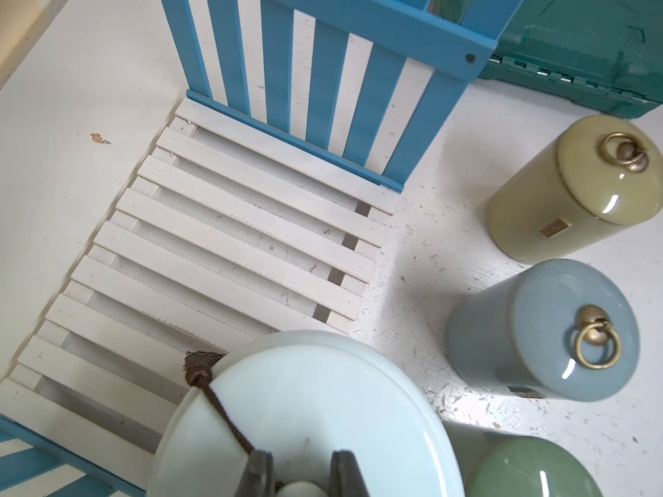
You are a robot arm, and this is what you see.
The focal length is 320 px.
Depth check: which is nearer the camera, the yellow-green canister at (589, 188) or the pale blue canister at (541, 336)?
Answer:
the pale blue canister
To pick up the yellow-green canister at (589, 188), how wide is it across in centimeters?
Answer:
7.5cm
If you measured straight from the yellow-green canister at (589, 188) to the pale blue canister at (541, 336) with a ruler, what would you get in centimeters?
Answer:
10.8cm
